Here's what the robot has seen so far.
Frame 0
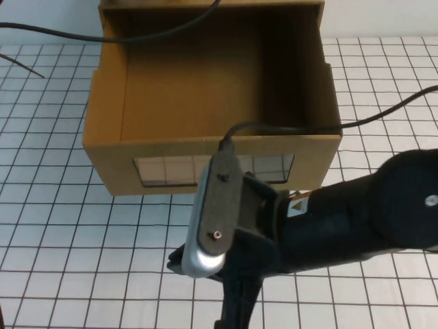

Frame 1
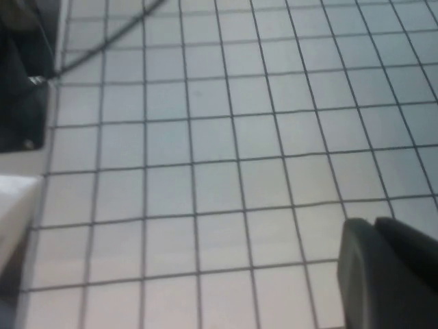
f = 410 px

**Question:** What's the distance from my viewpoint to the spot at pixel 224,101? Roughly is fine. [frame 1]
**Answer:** 447 millimeters

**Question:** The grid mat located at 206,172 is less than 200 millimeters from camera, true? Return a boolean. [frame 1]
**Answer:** false

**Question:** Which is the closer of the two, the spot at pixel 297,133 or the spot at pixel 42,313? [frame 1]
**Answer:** the spot at pixel 42,313

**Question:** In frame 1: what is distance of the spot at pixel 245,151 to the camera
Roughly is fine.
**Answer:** 416 millimeters

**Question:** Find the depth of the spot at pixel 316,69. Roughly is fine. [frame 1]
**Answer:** 472 millimeters

